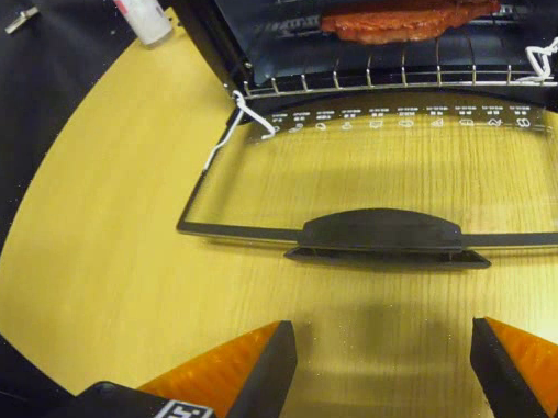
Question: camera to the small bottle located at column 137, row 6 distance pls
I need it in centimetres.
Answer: Approximately 43.3 centimetres.

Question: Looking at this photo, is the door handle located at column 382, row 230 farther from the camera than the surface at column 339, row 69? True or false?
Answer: false

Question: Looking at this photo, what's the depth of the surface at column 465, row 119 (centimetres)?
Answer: That's 22.6 centimetres.

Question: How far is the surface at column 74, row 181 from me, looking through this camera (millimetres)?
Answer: It's roughly 412 millimetres from the lens.

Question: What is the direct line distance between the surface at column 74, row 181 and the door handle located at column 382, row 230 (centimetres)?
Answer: approx 39.8 centimetres

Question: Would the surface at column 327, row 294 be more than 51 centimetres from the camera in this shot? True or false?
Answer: false

